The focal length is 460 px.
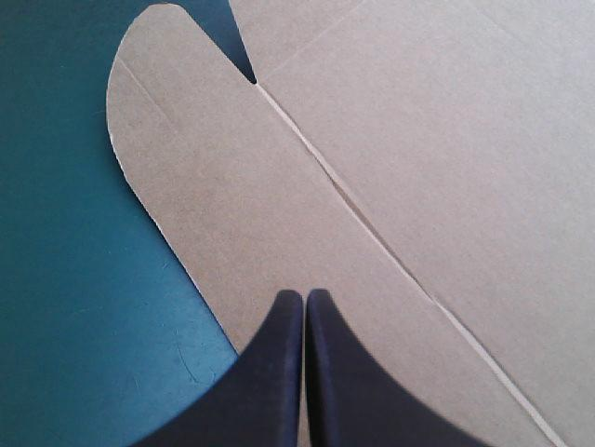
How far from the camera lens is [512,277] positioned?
0.244 meters

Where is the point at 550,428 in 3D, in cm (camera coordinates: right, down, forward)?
(12.2, 10.9, 22.2)

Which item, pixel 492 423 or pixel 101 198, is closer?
pixel 492 423

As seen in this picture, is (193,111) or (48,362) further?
(193,111)

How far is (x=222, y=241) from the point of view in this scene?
26.4cm

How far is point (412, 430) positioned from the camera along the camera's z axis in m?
0.062

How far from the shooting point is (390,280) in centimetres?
24.7

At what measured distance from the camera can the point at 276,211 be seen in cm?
26.5

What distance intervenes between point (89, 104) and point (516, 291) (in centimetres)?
28.5

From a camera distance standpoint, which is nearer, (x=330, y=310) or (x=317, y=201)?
(x=330, y=310)

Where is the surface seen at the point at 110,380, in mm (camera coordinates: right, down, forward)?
(-95, 91, 236)

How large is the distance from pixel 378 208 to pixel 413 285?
0.152 feet

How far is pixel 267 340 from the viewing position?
9.1cm

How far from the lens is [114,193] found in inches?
11.12

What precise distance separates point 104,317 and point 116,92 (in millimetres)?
144

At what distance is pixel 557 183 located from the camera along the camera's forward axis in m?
0.260

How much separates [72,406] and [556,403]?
236 mm
